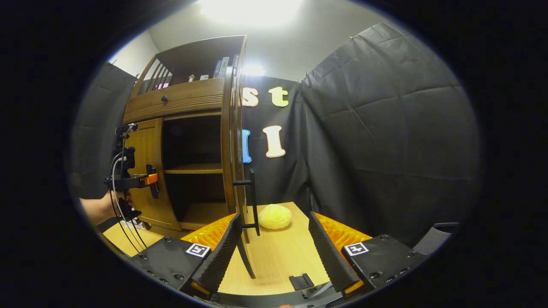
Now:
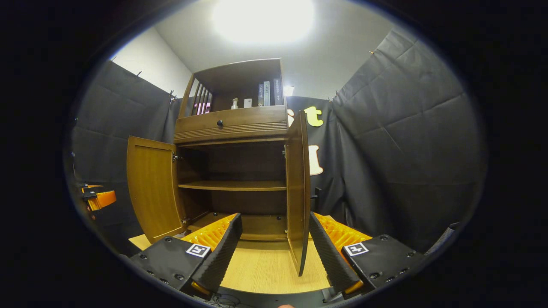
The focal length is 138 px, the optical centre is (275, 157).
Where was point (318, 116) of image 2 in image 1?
[284, 97]
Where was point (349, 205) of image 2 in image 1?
[314, 191]
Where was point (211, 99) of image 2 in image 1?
[170, 79]
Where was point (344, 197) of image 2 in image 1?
[308, 182]
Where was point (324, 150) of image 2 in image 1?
[287, 131]
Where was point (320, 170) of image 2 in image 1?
[282, 152]
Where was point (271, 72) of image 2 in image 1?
[233, 48]
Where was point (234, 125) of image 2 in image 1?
[179, 100]
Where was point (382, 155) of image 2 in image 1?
[351, 139]
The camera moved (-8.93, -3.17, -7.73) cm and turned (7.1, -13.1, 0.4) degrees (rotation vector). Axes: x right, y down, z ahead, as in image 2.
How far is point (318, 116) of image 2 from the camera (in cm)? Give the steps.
In image 1: (284, 97)
Lens distortion: too large to triangulate
Estimated depth ≈ 145.9 cm
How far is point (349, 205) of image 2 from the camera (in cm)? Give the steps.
In image 1: (314, 191)
Lens distortion: too large to triangulate
Estimated depth ≈ 101.1 cm
